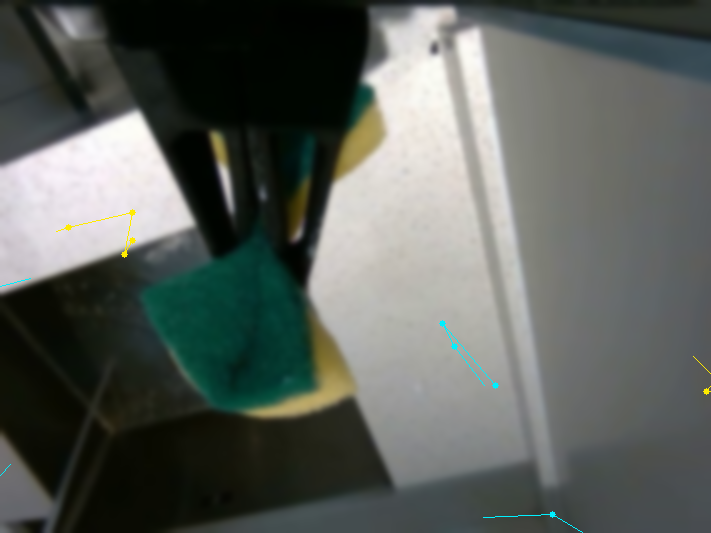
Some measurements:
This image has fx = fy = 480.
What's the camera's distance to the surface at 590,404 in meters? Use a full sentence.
Seen from the camera, the surface at 590,404 lies at a depth of 0.315 m.
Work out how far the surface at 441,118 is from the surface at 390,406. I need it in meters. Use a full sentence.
Measured in 3D, the distance from the surface at 441,118 to the surface at 390,406 is 0.300 m.
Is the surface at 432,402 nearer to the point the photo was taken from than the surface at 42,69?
Yes
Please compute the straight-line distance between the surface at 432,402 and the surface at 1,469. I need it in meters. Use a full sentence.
The estimated distance from the surface at 1,469 to the surface at 432,402 is 0.505 m.
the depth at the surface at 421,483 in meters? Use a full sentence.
The camera is separated from the surface at 421,483 by 0.582 m.
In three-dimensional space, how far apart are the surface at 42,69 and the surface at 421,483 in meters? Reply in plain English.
Straight-line distance, the surface at 42,69 to the surface at 421,483: 1.070 m.
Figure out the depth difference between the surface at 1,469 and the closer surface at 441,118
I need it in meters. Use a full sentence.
The front-to-back separation from the surface at 441,118 back to the surface at 1,469 is 0.161 m.
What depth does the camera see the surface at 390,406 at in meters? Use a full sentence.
The z-distance from the camera to the surface at 390,406 is 0.518 m.
